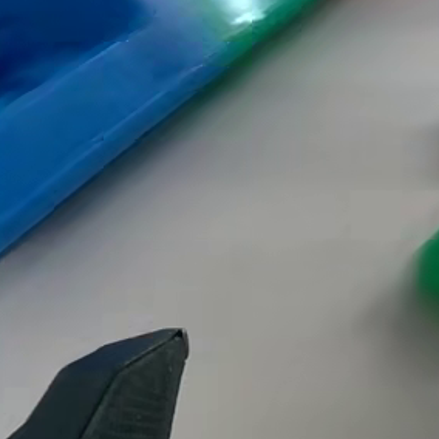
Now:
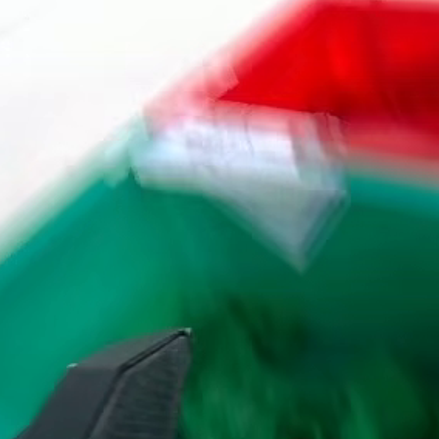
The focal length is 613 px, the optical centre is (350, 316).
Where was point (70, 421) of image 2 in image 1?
on the gripper
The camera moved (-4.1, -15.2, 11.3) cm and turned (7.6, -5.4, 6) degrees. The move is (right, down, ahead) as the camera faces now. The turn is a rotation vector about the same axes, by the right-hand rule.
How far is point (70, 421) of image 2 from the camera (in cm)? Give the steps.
Same point in image 1: it moves with the camera, so can't triangulate
Depth by eye ≈ 6.7 cm
